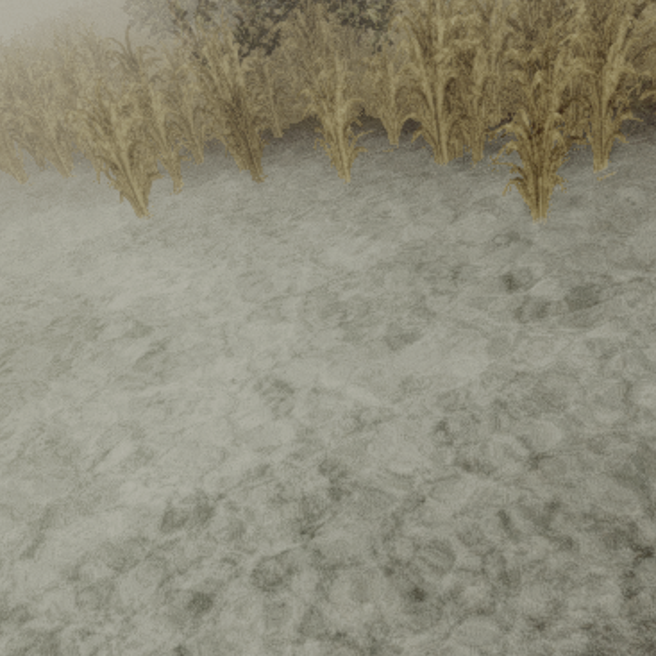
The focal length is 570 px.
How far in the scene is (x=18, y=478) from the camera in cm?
439

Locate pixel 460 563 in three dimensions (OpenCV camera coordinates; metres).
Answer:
(0.68, 1.23, 3.25)

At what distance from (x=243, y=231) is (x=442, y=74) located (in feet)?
9.32

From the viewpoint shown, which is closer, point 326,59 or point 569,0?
point 569,0

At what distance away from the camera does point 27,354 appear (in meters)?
5.72

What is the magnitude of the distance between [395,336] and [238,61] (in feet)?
18.0

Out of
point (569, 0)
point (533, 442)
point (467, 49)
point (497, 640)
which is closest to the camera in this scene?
point (497, 640)

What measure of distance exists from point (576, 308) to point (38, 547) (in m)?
4.24

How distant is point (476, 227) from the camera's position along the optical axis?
5724 mm

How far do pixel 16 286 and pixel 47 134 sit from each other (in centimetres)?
399

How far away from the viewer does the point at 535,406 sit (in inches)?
155

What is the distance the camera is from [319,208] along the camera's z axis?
6.80m

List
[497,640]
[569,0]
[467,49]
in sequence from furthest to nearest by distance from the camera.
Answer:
[569,0] > [467,49] > [497,640]

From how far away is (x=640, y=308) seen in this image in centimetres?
441

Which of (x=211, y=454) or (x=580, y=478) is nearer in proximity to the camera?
(x=580, y=478)

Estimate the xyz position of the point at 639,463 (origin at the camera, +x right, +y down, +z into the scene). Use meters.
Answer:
(1.72, 0.74, 3.49)

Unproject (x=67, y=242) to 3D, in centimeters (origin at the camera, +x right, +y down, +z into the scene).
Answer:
(-373, -123, 774)

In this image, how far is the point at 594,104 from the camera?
5532 mm

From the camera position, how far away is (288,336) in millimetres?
5041

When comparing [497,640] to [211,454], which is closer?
[497,640]

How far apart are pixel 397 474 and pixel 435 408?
0.59 meters

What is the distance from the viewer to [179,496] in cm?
395

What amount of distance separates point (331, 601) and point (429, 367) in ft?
5.96
